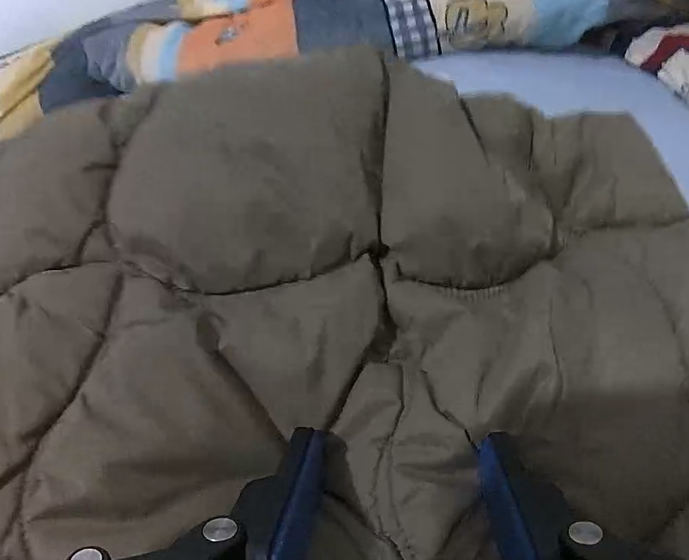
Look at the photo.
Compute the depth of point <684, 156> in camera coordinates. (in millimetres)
Approximately 351 millimetres.
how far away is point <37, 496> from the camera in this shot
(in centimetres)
It's 8.5 centimetres away.
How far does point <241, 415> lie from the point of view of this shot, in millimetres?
The depth is 103 millimetres.
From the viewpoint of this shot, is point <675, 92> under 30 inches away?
yes
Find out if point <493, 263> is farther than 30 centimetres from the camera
no
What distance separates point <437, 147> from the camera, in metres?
0.143 metres, roughly.
